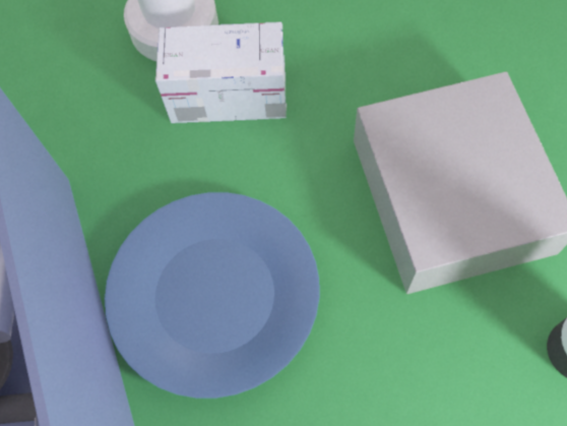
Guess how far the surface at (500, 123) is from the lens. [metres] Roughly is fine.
0.63
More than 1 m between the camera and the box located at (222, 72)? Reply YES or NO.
NO
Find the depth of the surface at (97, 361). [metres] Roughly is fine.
0.54
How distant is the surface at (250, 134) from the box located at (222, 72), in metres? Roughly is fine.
0.08
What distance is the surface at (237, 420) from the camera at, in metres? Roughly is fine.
0.58
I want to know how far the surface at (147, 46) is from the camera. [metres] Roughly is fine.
0.73
